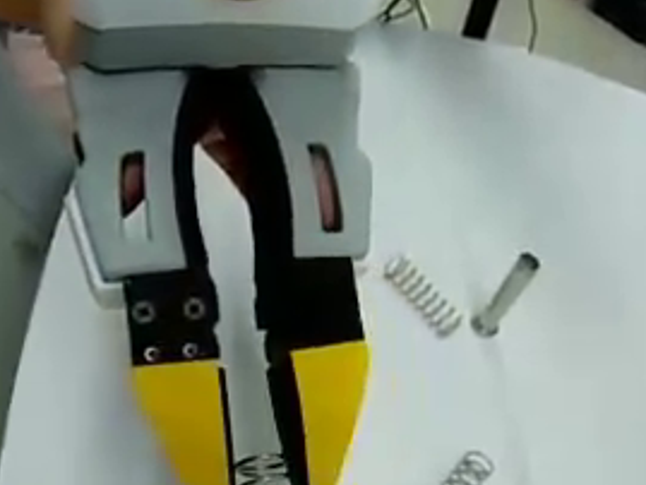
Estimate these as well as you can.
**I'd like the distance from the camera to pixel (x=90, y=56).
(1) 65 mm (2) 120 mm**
(2) 120 mm

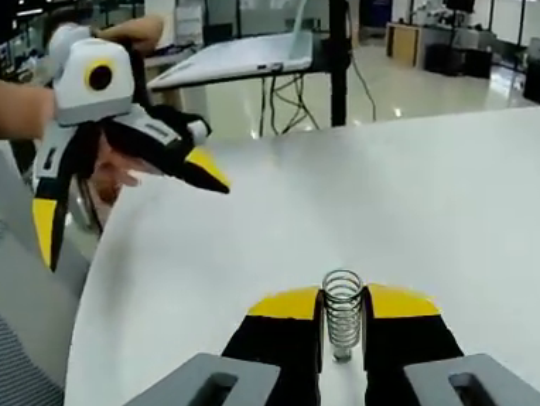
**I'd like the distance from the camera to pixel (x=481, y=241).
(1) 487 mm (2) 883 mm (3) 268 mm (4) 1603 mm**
(3) 268 mm

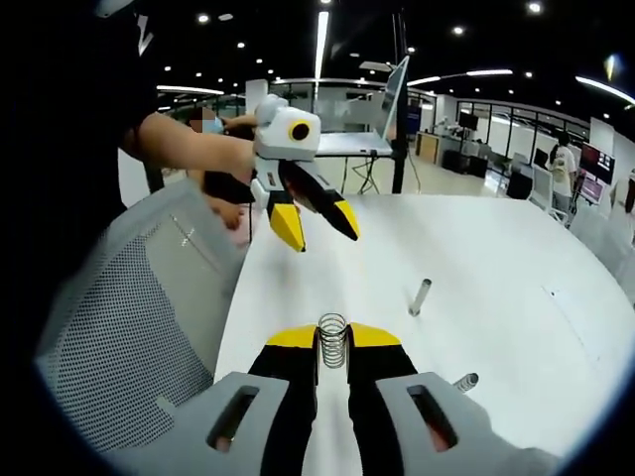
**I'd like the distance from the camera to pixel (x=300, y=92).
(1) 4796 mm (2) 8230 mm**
(1) 4796 mm

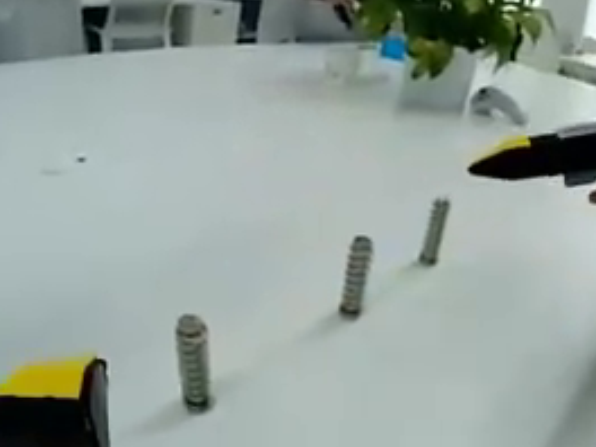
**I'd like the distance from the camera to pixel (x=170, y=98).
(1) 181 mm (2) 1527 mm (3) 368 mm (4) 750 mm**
(4) 750 mm

